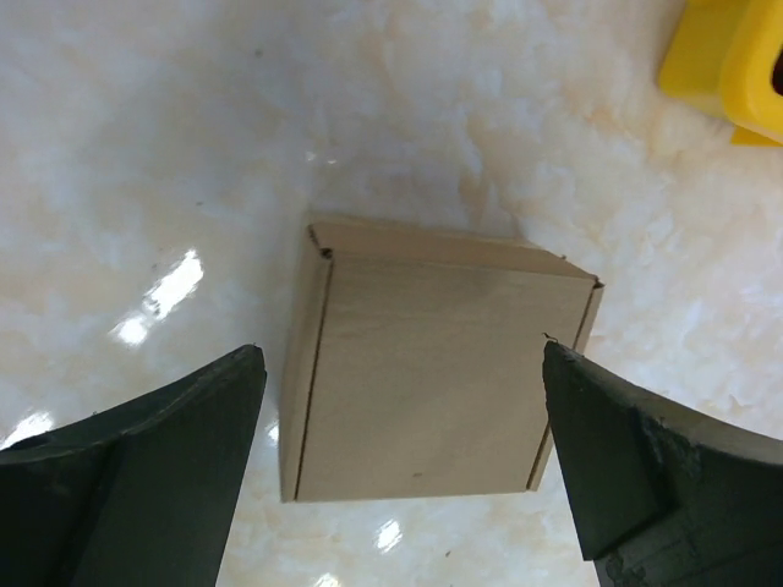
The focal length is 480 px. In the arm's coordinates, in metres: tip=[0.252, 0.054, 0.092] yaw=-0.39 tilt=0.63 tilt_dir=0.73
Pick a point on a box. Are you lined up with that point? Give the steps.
Box: at (411, 398)
Going straight down, the gripper lands at: (384, 333)
Error right in the picture ~ 0.010 m
Error up in the picture ~ -0.029 m
Picture right, in the arm's axes = (cos(yaw), sin(yaw)) = (cos(-0.39), sin(-0.39)) = (0.925, -0.380)
Picture up, in the arm's axes = (-sin(yaw), cos(yaw)) = (0.380, 0.925)
Move = error right * picture right + error up * picture up = 0.010 * (0.925, -0.380) + (-0.029) * (0.380, 0.925) = (-0.002, -0.031) m
New position = tip + move = (0.252, 0.054) + (-0.002, -0.031) = (0.250, 0.023) m
Distance to move = sqrt((-0.002)**2 + (-0.031)**2) = 0.031 m
Lined up (within 0.02 m)? 0.031 >= 0.02, so no
